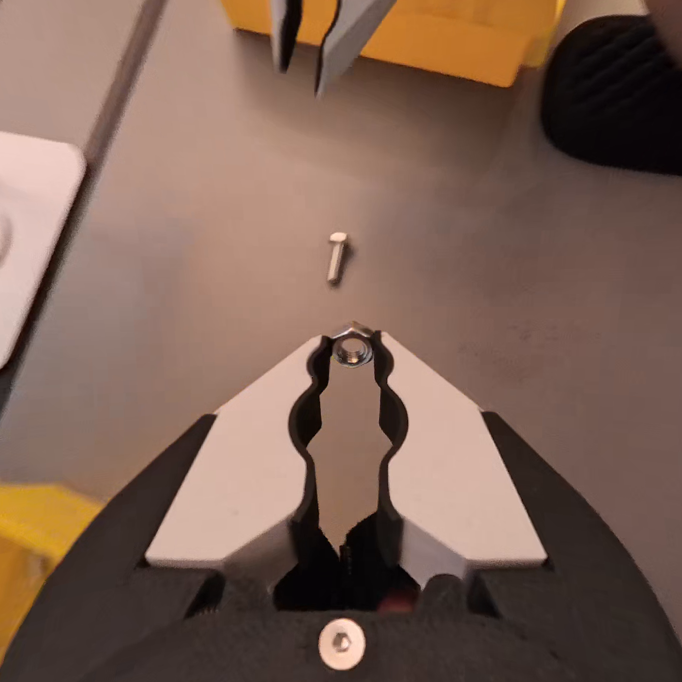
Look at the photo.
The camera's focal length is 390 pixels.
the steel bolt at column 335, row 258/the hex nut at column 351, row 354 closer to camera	The hex nut.
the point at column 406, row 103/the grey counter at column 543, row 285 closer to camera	The grey counter at column 543, row 285.
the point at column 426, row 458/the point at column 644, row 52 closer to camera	The point at column 426, row 458.
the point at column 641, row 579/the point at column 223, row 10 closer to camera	The point at column 641, row 579.
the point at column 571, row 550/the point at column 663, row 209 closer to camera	The point at column 571, row 550.
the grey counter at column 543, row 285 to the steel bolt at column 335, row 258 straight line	16.6 cm.
